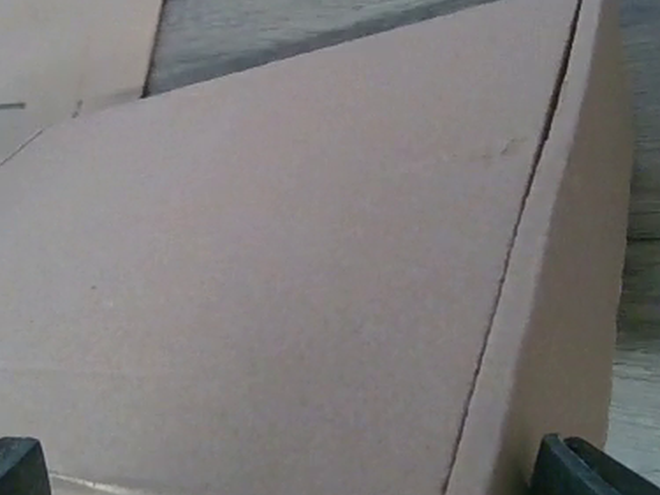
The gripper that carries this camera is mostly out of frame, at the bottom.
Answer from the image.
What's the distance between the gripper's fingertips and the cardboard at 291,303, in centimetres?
4.3 cm
